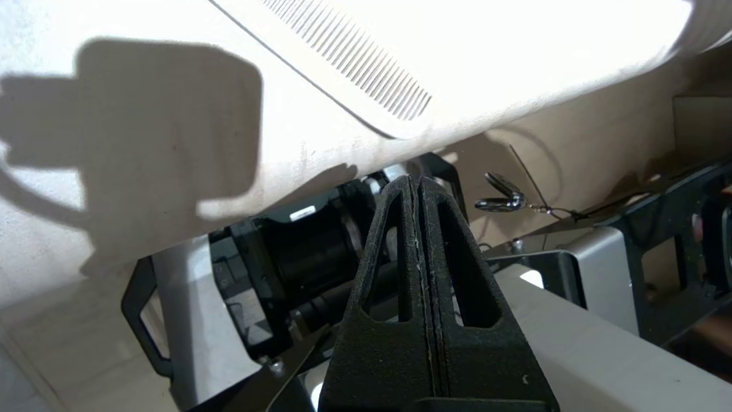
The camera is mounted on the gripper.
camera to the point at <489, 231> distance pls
Somewhere near 43.4 in.
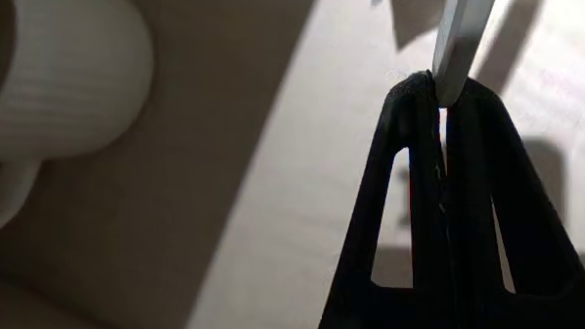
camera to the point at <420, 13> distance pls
Somewhere near 11.2 in.
